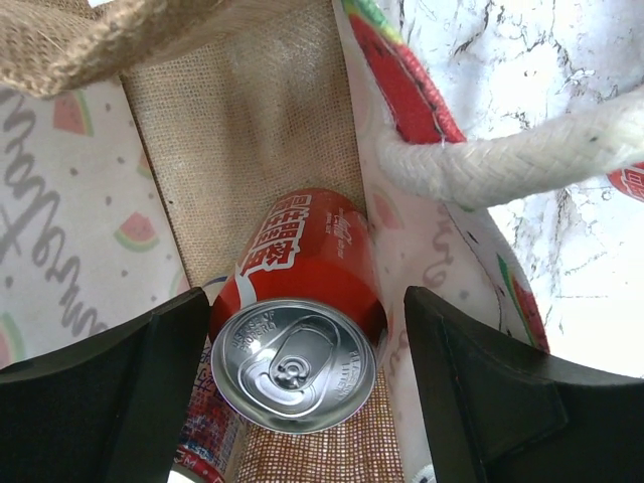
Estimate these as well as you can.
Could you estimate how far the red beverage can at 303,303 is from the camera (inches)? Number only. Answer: 4.7
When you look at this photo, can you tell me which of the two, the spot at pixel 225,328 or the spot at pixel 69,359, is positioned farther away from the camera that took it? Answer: spot at pixel 225,328
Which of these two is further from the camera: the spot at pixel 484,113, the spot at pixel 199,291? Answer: spot at pixel 484,113
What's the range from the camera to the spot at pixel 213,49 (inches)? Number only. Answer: 7.7
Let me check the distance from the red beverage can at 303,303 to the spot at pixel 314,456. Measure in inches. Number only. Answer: 3.1
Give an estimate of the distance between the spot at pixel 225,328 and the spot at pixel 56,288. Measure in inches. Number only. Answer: 3.5
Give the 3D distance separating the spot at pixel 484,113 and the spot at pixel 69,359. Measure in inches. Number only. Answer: 8.1
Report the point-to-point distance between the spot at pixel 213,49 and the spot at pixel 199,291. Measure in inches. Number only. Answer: 5.0
